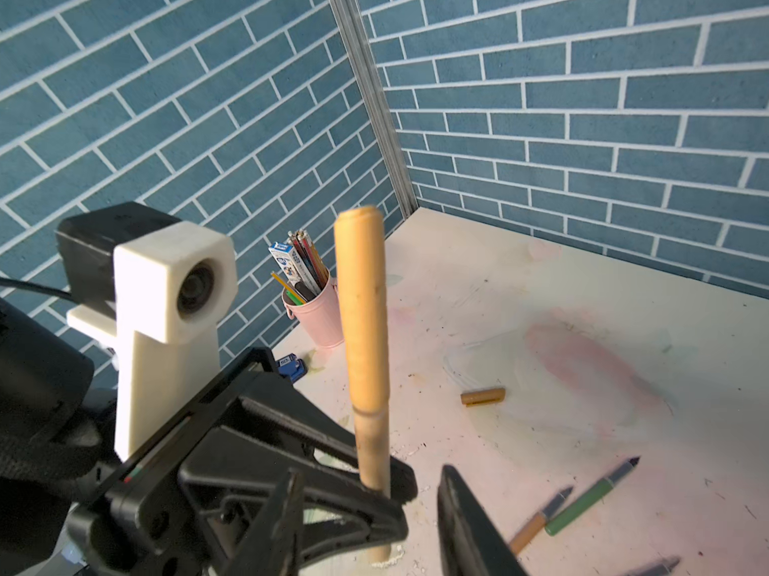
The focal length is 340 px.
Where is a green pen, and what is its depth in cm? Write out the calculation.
Pixel: (586, 500)
Opposite edges: (547, 532), (639, 457)
Size in pixels = √((639 − 547)² + (532 − 457)²) = 119 px
Physical size ≈ 12.5 cm
Distance = focal length × physical size ÷ size in pixels = 340 × 12.5 ÷ 119 = 35.7 cm
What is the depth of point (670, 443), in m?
0.36
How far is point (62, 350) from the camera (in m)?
0.15
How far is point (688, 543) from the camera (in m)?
0.31
